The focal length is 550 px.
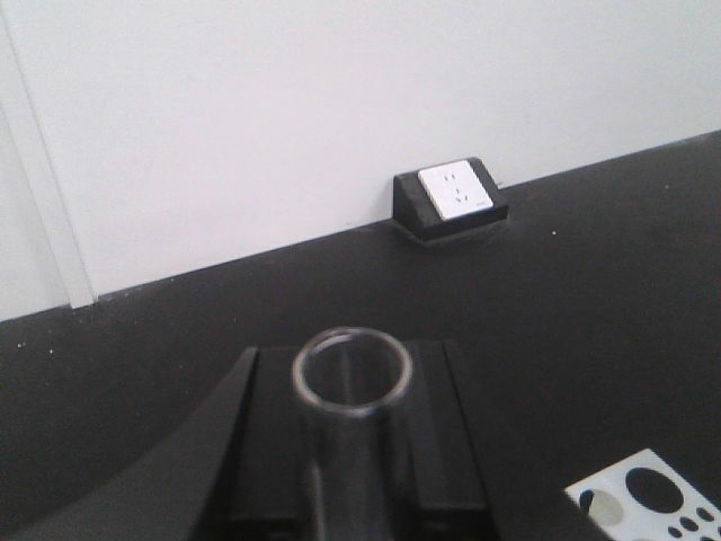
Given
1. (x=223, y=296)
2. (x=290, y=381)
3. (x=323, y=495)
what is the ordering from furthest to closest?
1. (x=223, y=296)
2. (x=290, y=381)
3. (x=323, y=495)

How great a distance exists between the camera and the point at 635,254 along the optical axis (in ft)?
2.379

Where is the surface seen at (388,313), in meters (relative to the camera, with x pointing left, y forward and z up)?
(-0.044, 0.631, -0.076)

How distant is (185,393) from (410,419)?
0.484 meters

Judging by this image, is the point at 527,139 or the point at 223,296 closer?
the point at 223,296

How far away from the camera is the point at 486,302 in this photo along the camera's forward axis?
64.4 cm

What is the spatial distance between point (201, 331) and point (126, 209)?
171 mm

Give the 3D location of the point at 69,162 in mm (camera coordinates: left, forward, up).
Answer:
(298, 596, 90)

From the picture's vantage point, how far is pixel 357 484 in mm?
81

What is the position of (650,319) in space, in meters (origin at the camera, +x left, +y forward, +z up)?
(-0.327, 0.609, -0.079)

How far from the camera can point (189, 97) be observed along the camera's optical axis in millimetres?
624

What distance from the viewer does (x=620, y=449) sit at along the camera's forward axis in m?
0.462

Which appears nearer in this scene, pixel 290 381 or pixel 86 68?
pixel 290 381

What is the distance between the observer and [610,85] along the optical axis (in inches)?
36.02

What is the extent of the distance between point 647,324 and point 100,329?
59.5 centimetres

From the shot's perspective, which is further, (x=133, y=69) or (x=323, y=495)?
(x=133, y=69)

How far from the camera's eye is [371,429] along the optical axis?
0.264 feet

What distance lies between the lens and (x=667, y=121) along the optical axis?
1.025 m

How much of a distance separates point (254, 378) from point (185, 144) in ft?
1.915

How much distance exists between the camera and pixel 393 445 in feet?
0.271

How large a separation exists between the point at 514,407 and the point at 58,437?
404 millimetres

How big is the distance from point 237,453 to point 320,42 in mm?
640

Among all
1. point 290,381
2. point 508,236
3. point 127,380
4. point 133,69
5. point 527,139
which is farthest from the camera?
point 527,139
